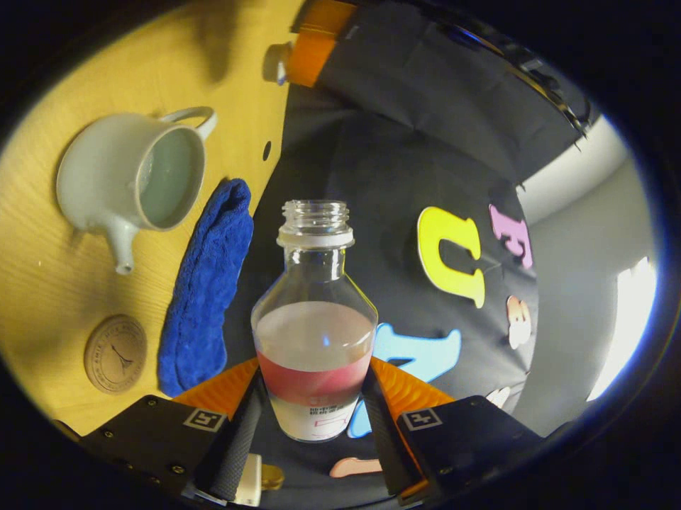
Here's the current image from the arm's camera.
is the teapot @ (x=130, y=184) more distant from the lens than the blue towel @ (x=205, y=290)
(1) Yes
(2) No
(2) No
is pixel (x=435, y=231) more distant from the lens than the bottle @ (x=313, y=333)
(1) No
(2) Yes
(2) Yes
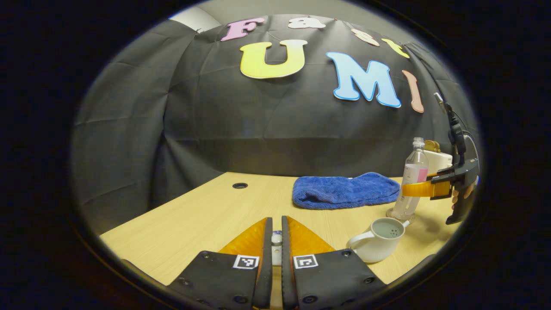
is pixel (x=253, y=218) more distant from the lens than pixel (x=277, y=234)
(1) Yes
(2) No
(1) Yes
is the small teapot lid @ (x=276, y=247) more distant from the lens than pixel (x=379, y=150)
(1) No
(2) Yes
(1) No
